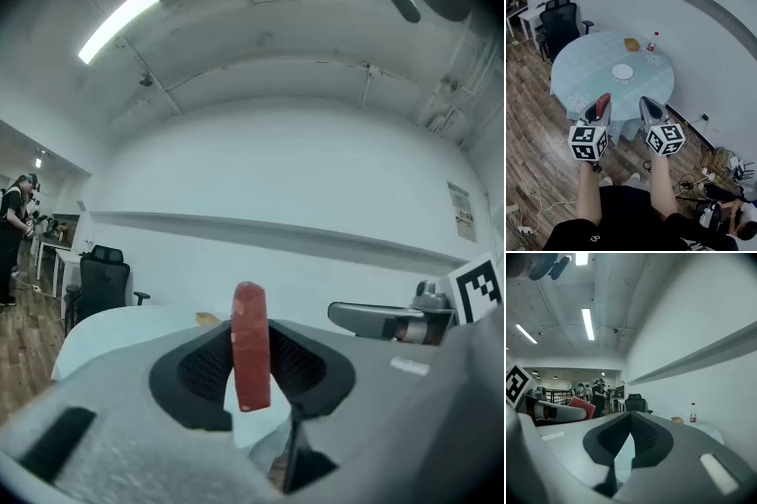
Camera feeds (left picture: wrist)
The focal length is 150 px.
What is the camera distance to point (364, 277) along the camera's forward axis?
977mm

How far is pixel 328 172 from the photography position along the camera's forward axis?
98.4cm

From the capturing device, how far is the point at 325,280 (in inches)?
40.82

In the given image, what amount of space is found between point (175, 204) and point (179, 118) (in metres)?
1.508

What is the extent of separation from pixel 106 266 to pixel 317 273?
1962 millimetres

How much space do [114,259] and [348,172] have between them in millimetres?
2314

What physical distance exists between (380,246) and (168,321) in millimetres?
1577

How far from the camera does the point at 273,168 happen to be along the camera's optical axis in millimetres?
1081

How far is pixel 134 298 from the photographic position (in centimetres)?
134.5

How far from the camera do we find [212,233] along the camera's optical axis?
1.276 metres

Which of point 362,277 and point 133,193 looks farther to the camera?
point 133,193

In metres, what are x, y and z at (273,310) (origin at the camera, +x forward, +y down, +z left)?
(1.072, 0.439, -0.162)

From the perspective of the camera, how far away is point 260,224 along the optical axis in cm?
112.0

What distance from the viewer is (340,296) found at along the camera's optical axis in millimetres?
994

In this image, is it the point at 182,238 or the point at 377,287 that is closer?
the point at 377,287

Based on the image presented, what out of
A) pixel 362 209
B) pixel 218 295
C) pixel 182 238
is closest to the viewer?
pixel 362 209

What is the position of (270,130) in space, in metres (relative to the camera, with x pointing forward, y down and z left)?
(1.156, -1.133, -0.186)

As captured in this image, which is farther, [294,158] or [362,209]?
[294,158]

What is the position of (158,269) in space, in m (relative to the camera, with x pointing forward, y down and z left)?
(1.331, 0.177, 0.934)

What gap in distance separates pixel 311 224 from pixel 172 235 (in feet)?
4.160

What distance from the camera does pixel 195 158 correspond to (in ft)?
4.179

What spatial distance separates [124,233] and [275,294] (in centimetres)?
195.9

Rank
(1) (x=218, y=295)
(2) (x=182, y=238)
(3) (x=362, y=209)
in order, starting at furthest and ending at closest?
1. (2) (x=182, y=238)
2. (1) (x=218, y=295)
3. (3) (x=362, y=209)
